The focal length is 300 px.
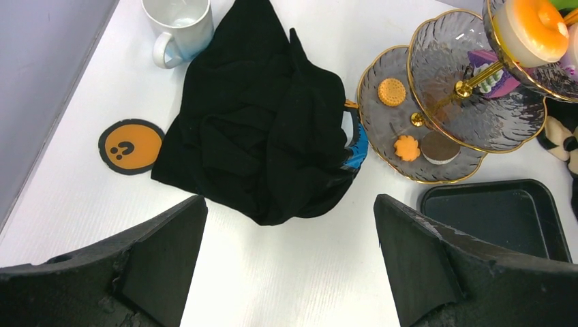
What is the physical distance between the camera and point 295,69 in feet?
1.39

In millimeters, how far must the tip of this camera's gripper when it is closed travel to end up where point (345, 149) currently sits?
229

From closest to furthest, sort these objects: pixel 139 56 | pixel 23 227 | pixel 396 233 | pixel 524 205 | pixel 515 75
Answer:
pixel 396 233, pixel 515 75, pixel 23 227, pixel 139 56, pixel 524 205

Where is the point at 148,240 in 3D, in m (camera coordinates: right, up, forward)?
(-0.044, -0.023, 0.090)

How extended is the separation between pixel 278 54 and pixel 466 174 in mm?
347

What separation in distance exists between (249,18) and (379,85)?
0.783ft

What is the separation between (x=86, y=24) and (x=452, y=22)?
0.52m

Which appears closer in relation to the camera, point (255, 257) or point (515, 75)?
point (515, 75)

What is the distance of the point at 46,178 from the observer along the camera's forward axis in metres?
0.39

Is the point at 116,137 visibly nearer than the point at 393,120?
Yes

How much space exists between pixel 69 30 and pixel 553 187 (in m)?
0.83

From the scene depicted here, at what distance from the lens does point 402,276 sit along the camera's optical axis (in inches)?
4.42

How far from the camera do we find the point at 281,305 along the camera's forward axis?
399mm

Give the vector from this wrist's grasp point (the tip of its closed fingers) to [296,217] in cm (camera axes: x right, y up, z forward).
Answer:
(0.5, -5.9, 28.0)

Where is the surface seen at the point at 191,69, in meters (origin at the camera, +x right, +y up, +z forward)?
(-0.149, 0.138, 0.427)

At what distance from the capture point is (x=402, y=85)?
493 millimetres

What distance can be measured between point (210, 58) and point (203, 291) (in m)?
0.33

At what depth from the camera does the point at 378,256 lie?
43.6 cm

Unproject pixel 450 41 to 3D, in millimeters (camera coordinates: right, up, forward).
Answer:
(207, 162, 385)

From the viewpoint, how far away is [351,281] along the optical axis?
42.1 cm

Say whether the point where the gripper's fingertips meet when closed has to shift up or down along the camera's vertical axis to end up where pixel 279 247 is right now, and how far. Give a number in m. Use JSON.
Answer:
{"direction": "down", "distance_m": 0.099}

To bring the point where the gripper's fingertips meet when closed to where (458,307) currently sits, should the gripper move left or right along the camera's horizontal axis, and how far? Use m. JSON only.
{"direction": "right", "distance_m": 0.044}

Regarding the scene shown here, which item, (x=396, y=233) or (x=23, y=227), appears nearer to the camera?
(x=396, y=233)

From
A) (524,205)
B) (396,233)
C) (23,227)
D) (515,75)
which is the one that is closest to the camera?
(396,233)

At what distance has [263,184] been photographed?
0.38 meters

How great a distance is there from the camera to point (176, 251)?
0.11 m

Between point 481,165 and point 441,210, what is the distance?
116mm
